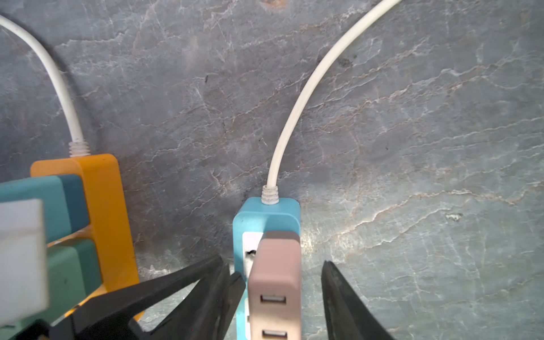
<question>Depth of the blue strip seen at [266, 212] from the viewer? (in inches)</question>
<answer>~5.3in</answer>
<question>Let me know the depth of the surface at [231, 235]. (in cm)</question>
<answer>~17.2cm</answer>
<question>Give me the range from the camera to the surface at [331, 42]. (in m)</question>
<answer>~0.142m</answer>
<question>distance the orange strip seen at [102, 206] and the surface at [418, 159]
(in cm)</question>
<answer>~25.7cm</answer>
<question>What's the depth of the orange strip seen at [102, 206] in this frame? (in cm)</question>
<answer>~16.0cm</answer>
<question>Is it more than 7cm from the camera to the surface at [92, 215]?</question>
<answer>Yes</answer>
